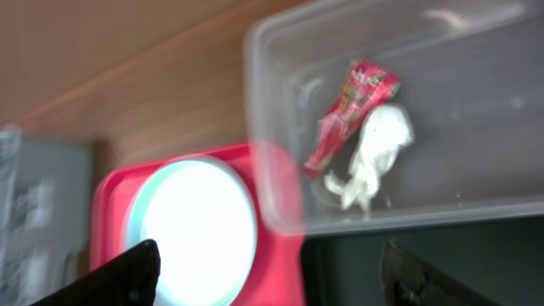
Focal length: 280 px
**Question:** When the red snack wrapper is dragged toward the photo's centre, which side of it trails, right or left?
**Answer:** right

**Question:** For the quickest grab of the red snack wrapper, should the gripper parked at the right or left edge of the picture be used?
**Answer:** right

